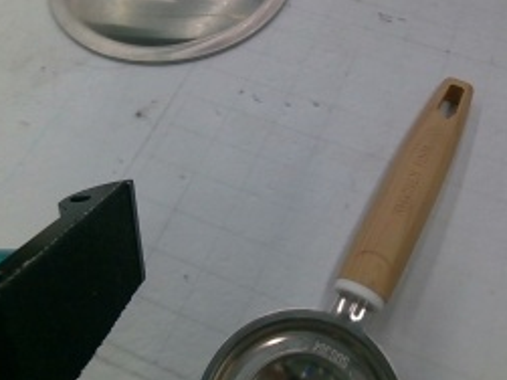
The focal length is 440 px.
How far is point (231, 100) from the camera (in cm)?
22.5
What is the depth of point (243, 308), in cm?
17.7
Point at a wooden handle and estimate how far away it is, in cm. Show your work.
Pixel: (400, 205)
Edges: (385, 177), (432, 199)
Size in pixels = √((432 - 385)² + (199 - 177)²) = 52 px
Real size ≈ 2.2 cm
Distance = focal length · real size / size in pixels = 440 · 2.2 / 52 = 18.6 cm
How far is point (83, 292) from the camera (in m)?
0.07
